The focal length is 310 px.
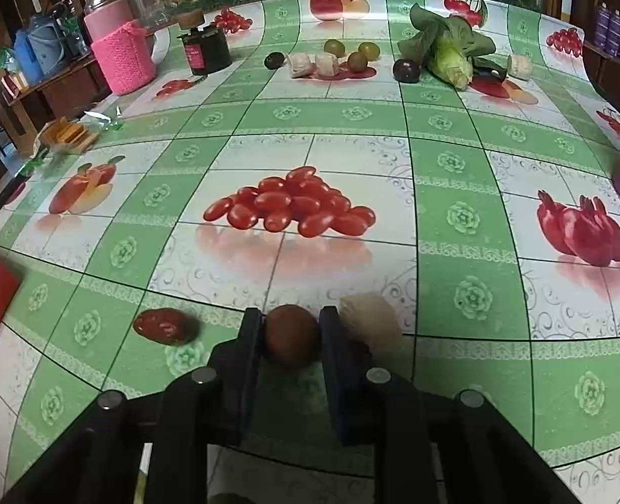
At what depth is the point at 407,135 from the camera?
0.671 feet

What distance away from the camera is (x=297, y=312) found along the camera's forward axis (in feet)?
0.378

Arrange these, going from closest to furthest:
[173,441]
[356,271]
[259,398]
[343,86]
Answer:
[173,441], [259,398], [356,271], [343,86]

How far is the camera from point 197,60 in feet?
1.047

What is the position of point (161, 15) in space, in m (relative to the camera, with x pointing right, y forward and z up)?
(-0.617, 0.924, 1.008)

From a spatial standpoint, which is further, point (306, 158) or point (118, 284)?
point (306, 158)

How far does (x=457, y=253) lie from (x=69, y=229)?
0.262 m

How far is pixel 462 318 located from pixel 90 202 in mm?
264

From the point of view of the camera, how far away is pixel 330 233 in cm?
15.7

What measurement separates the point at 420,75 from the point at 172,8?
1240 millimetres

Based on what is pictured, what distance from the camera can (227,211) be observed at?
0.570 feet

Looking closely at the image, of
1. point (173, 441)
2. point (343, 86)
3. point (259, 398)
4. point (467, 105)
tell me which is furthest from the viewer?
point (343, 86)

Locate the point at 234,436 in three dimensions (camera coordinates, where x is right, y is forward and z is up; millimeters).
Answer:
(-18, 65, -46)

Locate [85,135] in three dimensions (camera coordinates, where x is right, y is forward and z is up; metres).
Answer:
(-0.255, 0.267, 0.132)

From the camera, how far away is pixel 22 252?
0.179 metres

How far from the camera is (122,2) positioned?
0.844 ft

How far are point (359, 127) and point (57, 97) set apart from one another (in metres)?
1.660

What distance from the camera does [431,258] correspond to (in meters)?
0.143

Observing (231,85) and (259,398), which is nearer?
(259,398)

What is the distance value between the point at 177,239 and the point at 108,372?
84mm

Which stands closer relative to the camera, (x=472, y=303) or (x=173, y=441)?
(x=173, y=441)

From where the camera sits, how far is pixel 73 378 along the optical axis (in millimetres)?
116

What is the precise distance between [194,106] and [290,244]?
212 mm
